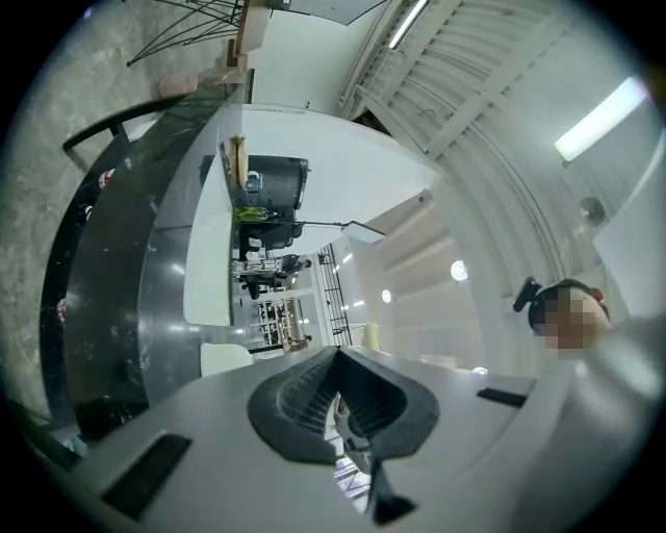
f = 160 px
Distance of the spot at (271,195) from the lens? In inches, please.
It's 59.3 in away.
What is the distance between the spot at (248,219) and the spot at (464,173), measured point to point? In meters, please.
Around 2.443 m, point to point.
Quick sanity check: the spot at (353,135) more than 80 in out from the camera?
no
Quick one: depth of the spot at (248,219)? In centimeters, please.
Looks like 64.4 cm.
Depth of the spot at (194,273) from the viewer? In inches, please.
Estimated at 8.6 in.
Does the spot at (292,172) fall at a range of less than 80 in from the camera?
yes
